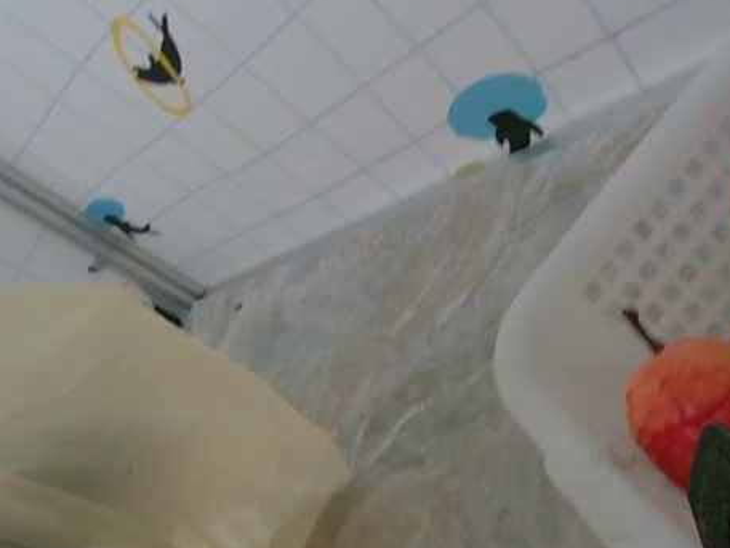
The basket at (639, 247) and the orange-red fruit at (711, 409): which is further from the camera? basket
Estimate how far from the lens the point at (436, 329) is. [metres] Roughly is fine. 0.45
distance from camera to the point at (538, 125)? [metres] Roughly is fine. 0.51
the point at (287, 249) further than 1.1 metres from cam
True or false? False
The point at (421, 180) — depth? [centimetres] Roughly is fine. 60
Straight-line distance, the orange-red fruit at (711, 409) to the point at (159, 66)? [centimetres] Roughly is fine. 54
